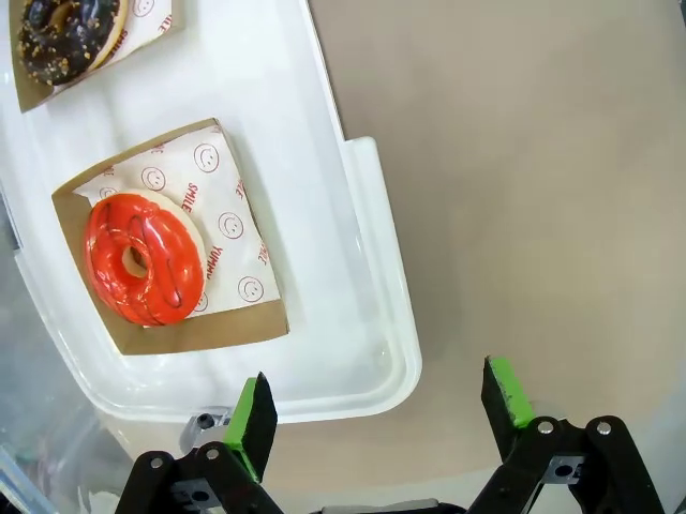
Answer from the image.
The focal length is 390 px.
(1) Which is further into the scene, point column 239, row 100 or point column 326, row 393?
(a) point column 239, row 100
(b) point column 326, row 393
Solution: b
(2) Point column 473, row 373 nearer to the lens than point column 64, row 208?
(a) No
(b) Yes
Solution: a
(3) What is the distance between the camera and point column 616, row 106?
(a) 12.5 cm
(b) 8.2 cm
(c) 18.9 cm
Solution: c
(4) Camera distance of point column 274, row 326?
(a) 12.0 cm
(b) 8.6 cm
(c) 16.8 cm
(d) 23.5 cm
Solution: d
